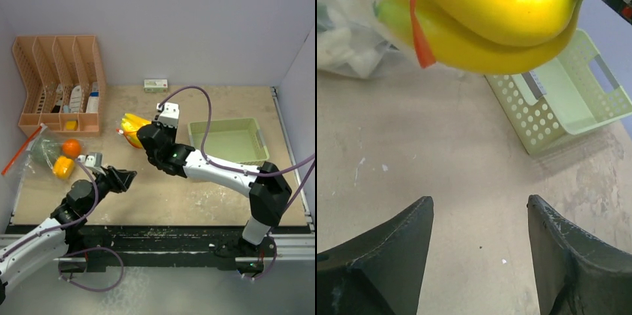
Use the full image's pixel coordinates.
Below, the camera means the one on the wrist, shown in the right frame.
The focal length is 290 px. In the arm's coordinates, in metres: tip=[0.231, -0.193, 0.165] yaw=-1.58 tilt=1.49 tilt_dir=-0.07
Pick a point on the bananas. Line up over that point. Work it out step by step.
Bananas: pixel (492, 16)
Where the gripper would land: (381, 268)
Gap right in the image ~ -0.021 m (measured parallel to the ground, though from here the point appears right of the landing spot)
Gap up in the image ~ 0.098 m
Image right, in the arm's axes = (cos(yaw), sin(yaw)) = (cos(-1.58), sin(-1.58)) = (-0.009, -1.000)
Image up, in the arm's axes = (-sin(yaw), cos(yaw)) = (1.000, -0.009)
Move = gap right * image right + gap up * image up = -0.021 * (-0.009, -1.000) + 0.098 * (1.000, -0.009) = (0.098, 0.020) m
New position = tip + move = (0.231, -0.193) + (0.098, 0.020) = (0.329, -0.173) m
Distance to move = sqrt(0.098**2 + 0.020**2) = 0.100 m
Lined up already (within 0.02 m)? 0.100 >= 0.02, so no
